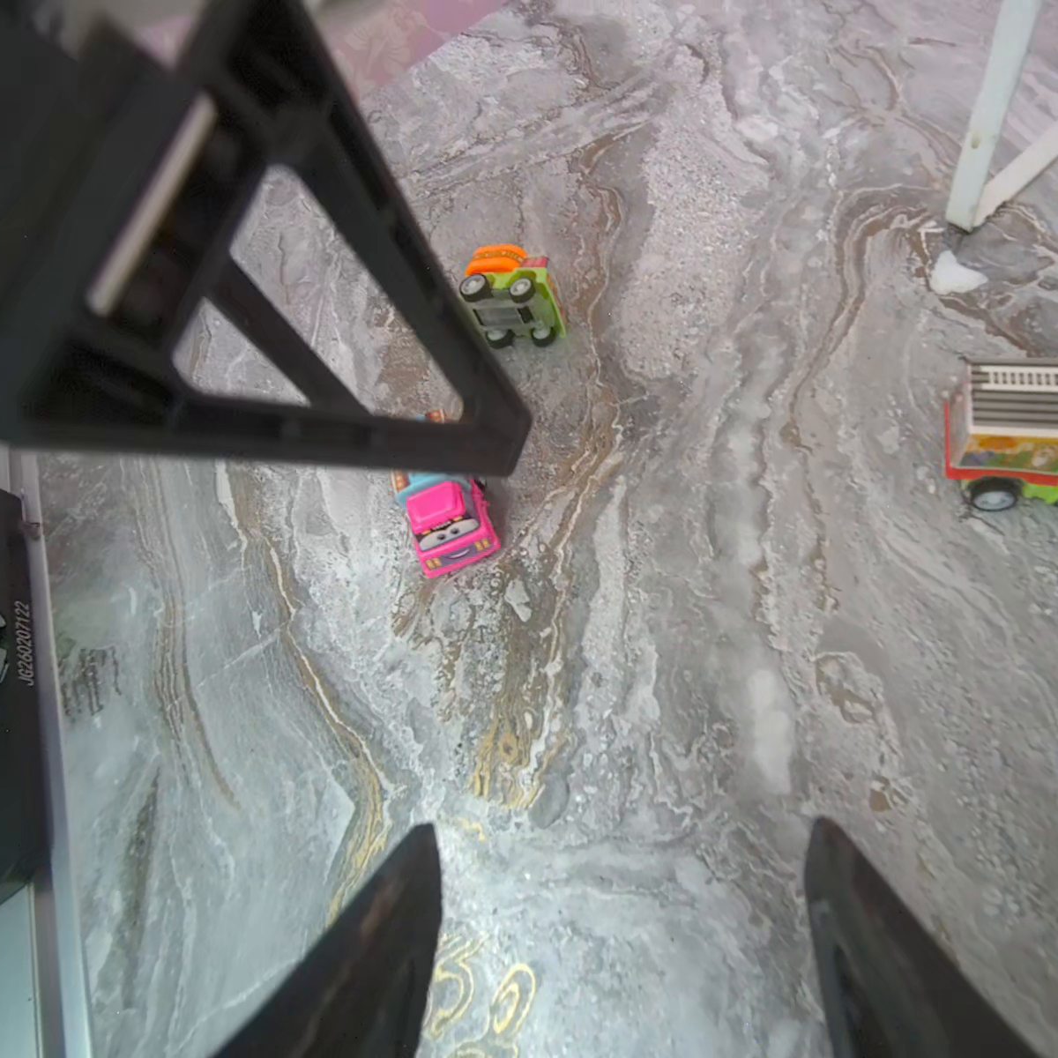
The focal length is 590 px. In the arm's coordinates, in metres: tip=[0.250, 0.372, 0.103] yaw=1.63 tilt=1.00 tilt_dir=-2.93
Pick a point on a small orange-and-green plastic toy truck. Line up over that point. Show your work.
Small orange-and-green plastic toy truck: pixel (1033, 431)
Spot straight below the gripper: (688, 871)
Gap right in the image ≈ 0.106 m
Gap up in the image ≈ 0.098 m
Image right, in the arm's axes = (cos(yaw), sin(yaw)) = (cos(1.63), sin(1.63)) = (-0.059, 0.998)
Image up, in the arm's axes = (-sin(yaw), cos(yaw)) = (-0.998, -0.059)
Move = gap right * image right + gap up * image up = 0.106 * (-0.059, 0.998) + 0.098 * (-0.998, -0.059) = (-0.104, 0.100) m
Target = tip + move = (0.250, 0.372) + (-0.104, 0.100) = (0.146, 0.472) m
Length of the move = sqrt((-0.104)^2 + 0.100^2) = 0.144 m
Lined up already (within 0.02 m)? 0.144 >= 0.02, so no
